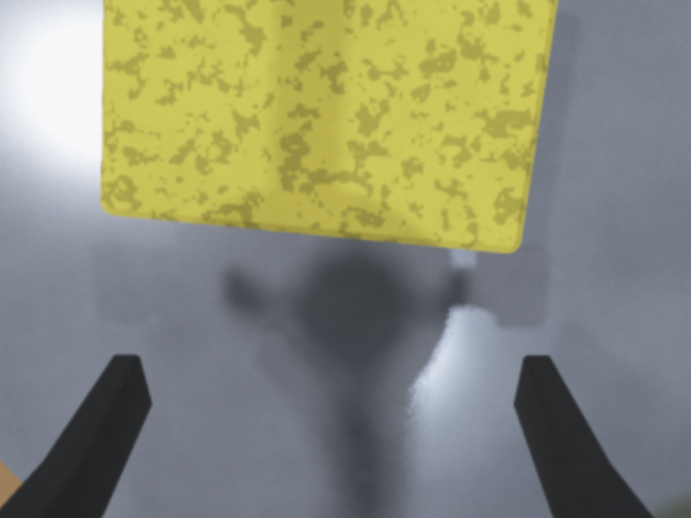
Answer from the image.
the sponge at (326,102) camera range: 12.3cm
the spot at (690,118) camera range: 15.4cm
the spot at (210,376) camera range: 17.3cm
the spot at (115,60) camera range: 12.2cm
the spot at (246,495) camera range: 18.1cm
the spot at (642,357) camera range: 16.8cm
